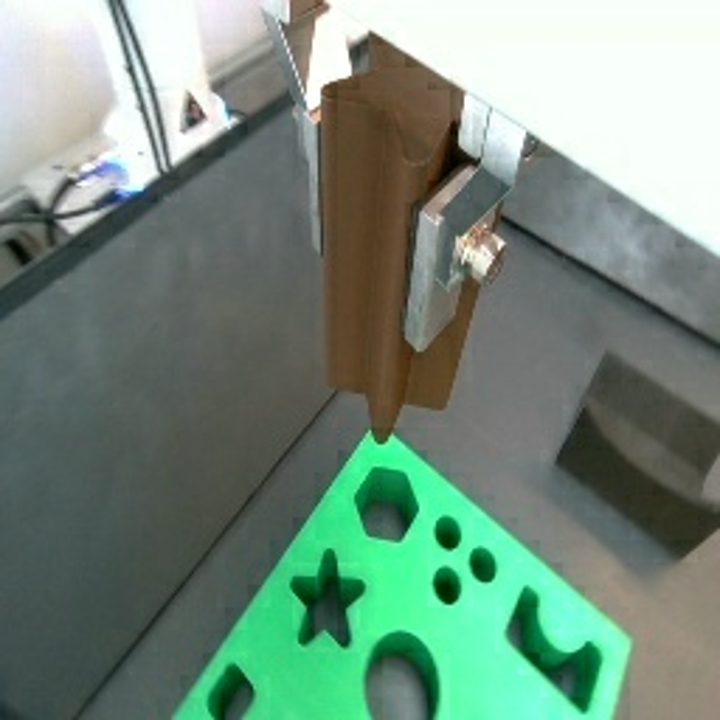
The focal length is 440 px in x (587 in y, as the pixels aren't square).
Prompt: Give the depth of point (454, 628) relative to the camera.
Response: 0.319 meters.

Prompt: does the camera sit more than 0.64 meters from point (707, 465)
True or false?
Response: False.

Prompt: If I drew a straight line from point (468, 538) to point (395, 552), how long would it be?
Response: 0.060 meters.

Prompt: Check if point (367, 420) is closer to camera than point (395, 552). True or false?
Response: False.

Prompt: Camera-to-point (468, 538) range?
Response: 0.351 meters.

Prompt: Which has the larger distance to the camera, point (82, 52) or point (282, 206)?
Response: Point (82, 52).

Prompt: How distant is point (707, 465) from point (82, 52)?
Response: 0.937 meters.

